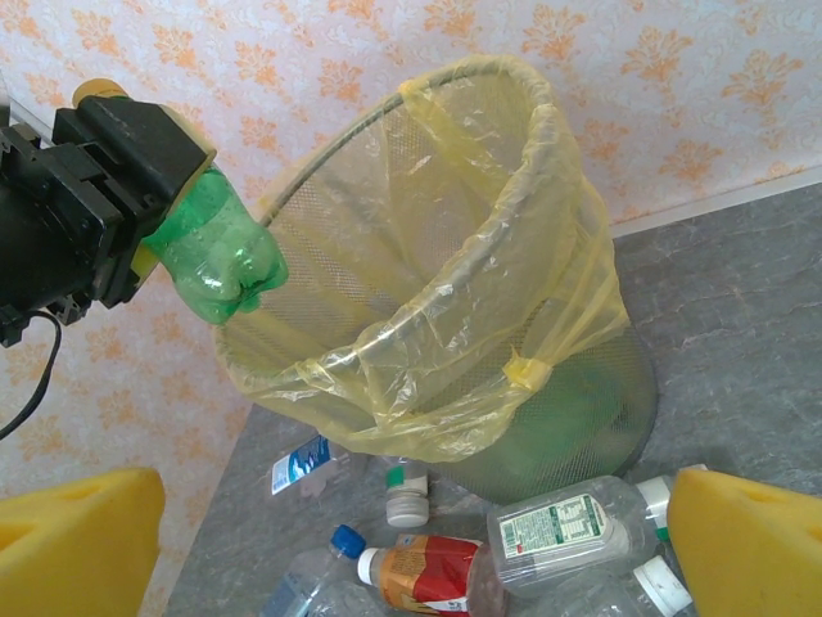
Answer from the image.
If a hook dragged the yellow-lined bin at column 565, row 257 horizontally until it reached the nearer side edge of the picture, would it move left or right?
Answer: right
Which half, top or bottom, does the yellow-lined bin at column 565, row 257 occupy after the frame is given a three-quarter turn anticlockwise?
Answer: bottom
